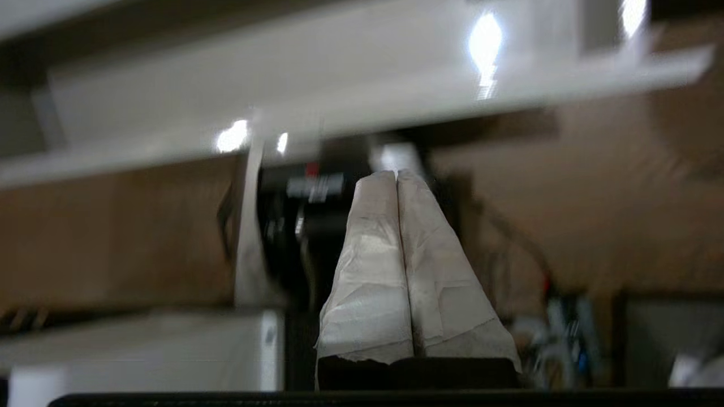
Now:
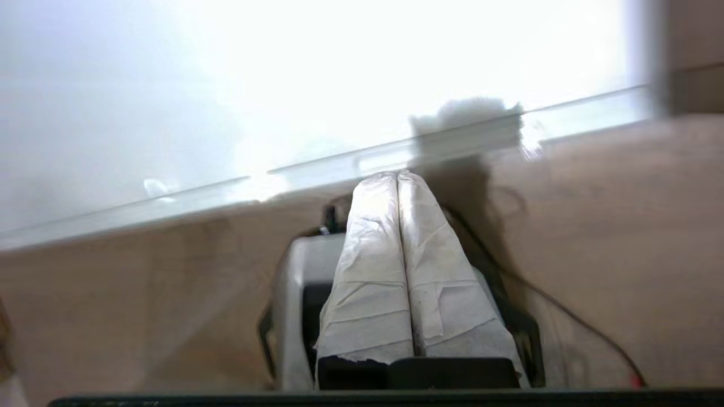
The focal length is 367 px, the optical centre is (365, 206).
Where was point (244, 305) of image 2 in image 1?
[210, 223]
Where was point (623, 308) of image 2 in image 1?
[536, 214]
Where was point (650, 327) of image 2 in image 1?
[557, 230]
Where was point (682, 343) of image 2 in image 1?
[580, 243]
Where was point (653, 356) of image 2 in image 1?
[558, 257]
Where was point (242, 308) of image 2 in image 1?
[209, 226]
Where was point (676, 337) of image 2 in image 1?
[576, 237]
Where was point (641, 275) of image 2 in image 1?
[551, 183]
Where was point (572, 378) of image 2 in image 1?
[495, 280]
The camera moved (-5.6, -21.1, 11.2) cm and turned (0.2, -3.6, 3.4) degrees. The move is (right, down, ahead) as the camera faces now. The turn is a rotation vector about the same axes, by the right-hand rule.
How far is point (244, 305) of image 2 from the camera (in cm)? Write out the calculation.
Same point in image 1: (210, 223)
Lens distortion: small
With the camera's turn undone = (210, 223) rotated by (-0.2, 3.6, -3.4) degrees = (238, 232)
Disparity in y = 232 - 305 = -73 px
Pixels from centre = 232 - 206 = 26 px
Depth = (focal length * move down - pixels from centre * move ahead) / disparity = (367 * (-21.1) - 26 * 11.2) / (-73) = (-7743.7 - 291.2) / (-73) = -8034.9 / (-73) = 110.1 cm
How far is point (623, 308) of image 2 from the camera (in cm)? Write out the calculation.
Same point in image 1: (536, 214)
Lens distortion: small
With the camera's turn undone = (536, 214) rotated by (-0.2, 3.6, -3.4) degrees = (565, 204)
Disparity in y = 204 - 308 = -104 px
Pixels from centre = 204 - 206 = -2 px
Depth = (focal length * move down - pixels from centre * move ahead) / disparity = (367 * (-21.1) - (-2) * 11.2) / (-104) = (-7743.7 - (-22.4)) / (-104) = -7721.3 / (-104) = 74.2 cm
